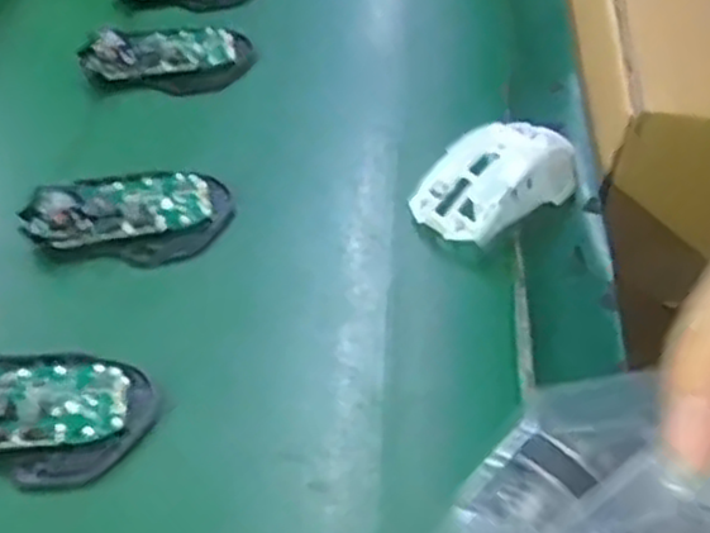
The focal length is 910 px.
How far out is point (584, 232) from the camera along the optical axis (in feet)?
1.764

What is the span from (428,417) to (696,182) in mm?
237

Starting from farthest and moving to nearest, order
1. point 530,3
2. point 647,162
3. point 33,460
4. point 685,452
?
point 530,3 → point 647,162 → point 33,460 → point 685,452

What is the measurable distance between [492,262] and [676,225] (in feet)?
0.501

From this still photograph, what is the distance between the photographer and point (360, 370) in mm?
486

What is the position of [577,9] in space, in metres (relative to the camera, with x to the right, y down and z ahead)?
(0.182, -0.209, 0.731)

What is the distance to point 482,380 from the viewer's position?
0.470 m

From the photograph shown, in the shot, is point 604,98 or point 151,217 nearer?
point 151,217

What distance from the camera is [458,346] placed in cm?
48.4

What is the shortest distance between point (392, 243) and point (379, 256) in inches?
0.44

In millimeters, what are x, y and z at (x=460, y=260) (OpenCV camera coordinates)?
(62, -4, 533)

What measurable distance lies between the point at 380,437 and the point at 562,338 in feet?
0.399

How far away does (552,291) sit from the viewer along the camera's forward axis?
0.519 meters

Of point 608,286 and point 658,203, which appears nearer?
point 608,286

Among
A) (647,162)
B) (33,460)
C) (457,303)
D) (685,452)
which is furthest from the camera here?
(647,162)

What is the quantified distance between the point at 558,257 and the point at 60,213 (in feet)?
0.955

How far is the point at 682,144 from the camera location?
53.2cm

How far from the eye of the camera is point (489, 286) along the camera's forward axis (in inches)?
20.34

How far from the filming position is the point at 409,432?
451 mm

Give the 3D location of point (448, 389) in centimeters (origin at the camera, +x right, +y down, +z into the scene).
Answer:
(4.8, 6.3, 46.4)

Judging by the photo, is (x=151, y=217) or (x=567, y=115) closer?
(x=151, y=217)

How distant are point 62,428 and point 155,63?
30.5 cm

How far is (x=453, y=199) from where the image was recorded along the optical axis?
1.749 ft
